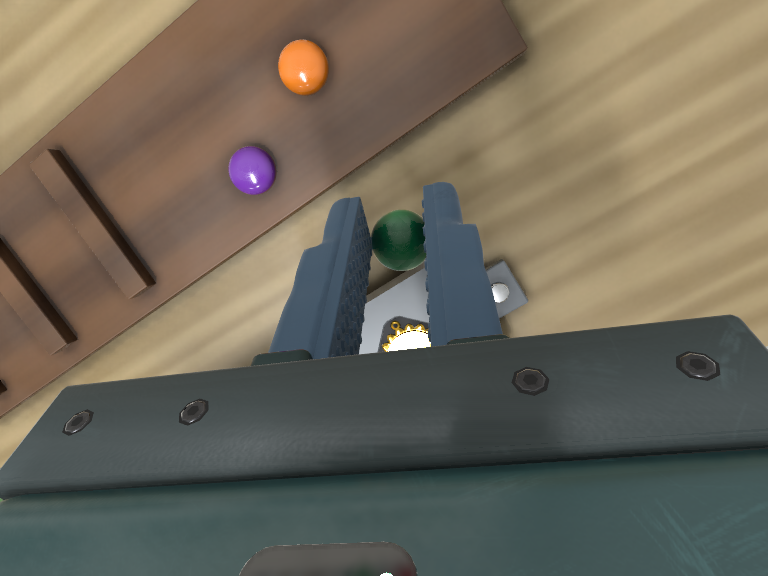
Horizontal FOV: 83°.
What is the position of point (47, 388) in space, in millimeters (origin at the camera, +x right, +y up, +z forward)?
(-200, -60, 257)

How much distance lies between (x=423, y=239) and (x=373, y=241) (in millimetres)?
18

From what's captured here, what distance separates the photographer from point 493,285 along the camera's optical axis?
0.20 metres

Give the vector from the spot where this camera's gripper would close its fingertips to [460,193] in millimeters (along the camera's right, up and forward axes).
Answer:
(32, 20, 54)

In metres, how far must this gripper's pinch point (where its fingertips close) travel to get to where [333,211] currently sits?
0.02

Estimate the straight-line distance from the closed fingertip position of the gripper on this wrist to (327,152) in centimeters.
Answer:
6.9

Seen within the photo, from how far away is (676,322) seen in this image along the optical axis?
6.1 cm

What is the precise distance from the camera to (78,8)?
0.679ft

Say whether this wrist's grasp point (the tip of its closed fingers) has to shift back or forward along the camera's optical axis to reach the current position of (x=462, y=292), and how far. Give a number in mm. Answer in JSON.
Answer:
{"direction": "back", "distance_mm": 56}

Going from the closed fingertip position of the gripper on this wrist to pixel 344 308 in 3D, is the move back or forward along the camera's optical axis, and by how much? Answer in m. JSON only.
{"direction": "back", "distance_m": 0.046}

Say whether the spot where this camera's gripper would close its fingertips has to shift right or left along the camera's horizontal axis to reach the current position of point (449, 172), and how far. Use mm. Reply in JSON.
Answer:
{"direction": "right", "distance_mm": 26}

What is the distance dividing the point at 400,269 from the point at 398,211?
0.02 m

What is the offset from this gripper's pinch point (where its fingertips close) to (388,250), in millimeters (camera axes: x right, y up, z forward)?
(-3, -12, 0)

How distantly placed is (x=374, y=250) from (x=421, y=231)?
1.8cm

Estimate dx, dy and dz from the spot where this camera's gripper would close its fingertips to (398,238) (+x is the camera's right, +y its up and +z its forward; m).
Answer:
(0.001, -0.008, -0.002)

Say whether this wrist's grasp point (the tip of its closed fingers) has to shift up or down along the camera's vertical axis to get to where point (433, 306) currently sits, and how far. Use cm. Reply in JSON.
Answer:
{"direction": "down", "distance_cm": 2.9}

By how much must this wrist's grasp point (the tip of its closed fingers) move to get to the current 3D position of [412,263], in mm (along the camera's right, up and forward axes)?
(6, -16, 2)

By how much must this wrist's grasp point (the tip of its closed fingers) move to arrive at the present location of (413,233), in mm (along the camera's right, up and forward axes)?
(6, -6, -2)

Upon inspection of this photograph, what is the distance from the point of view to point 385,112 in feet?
0.63

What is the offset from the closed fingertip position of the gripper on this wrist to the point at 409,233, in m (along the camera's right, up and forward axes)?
(0.004, -0.006, -0.002)
